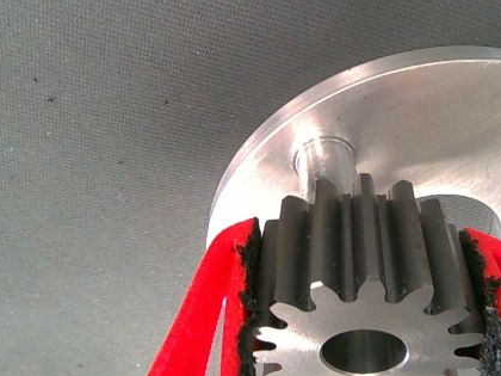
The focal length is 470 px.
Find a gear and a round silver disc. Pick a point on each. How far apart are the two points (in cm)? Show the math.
Gear: at (369, 316), depth ≈ 7.8 cm
Round silver disc: at (499, 128), depth ≈ 12.0 cm
Difference in the image plane ≈ 5.0 cm
Depth difference = 12.0 - 7.8 = 4.2 cm
Distance = sqrt(difference in the image plane^2 + depth difference^2) = sqrt(5.0^2 + 4.2^2) = 6.5 cm
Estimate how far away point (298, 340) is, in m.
0.082
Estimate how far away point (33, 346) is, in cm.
16.5
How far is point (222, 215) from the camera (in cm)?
12.9
